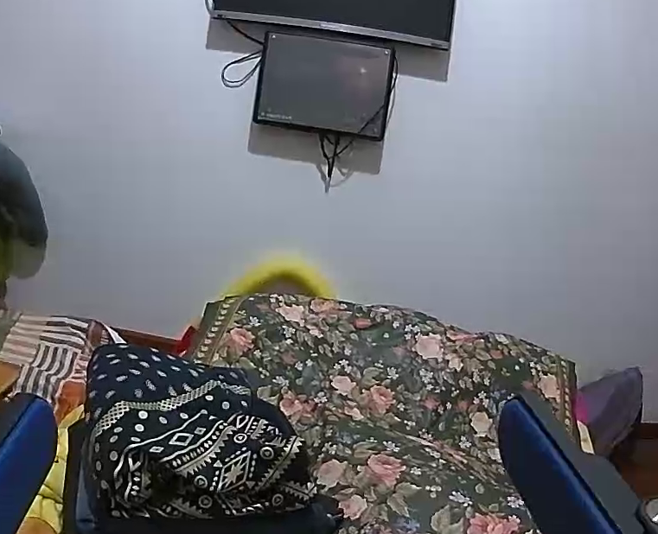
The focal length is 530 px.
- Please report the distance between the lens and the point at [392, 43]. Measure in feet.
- 5.0 ft
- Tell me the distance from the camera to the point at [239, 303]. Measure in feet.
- 3.2 ft
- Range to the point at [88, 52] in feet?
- 5.1 ft
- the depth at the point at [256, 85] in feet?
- 5.2 ft
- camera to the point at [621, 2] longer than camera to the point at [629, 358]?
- no
